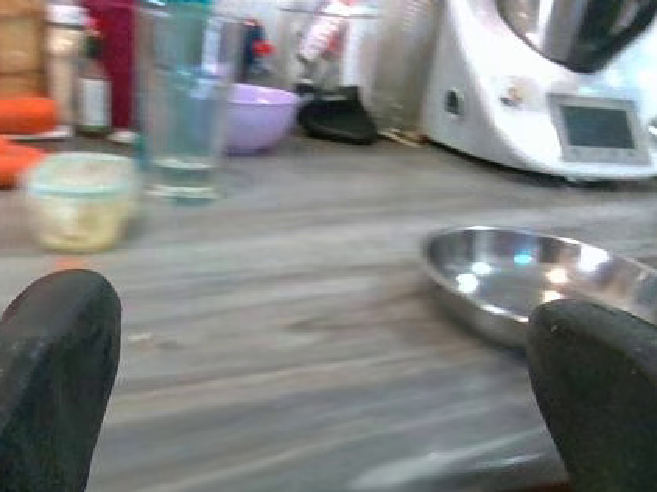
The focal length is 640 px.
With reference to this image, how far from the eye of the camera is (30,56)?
67.3 cm

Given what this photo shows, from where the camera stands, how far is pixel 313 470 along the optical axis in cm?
23.9

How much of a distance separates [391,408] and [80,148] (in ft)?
1.63

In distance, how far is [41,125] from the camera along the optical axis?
25.87 inches

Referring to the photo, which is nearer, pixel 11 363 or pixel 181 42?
pixel 11 363

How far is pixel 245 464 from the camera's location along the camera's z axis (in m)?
0.24

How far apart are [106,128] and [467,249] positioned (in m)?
0.46

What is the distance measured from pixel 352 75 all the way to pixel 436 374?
606 mm

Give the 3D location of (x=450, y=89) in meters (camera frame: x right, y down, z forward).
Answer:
(0.149, -0.192, 0.793)

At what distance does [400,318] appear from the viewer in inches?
14.44

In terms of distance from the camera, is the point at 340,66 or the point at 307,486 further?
the point at 340,66

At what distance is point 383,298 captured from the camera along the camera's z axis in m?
0.39

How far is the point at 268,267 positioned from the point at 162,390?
0.511 ft

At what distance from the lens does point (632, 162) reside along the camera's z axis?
0.75 m

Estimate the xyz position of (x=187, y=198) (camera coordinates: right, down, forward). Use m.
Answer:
(-0.118, -0.040, 0.522)

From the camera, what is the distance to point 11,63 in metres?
0.66

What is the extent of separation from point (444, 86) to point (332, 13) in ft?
0.57

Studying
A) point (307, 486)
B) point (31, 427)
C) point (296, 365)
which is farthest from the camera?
point (296, 365)

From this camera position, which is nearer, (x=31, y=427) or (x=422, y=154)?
(x=31, y=427)

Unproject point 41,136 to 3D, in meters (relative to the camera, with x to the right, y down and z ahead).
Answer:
(-0.308, -0.118, 0.659)

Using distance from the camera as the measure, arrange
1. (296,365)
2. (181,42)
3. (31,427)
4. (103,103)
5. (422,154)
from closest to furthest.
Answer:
(31,427) → (296,365) → (181,42) → (103,103) → (422,154)

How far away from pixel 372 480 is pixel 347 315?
0.13 meters

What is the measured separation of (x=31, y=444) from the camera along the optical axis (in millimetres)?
64
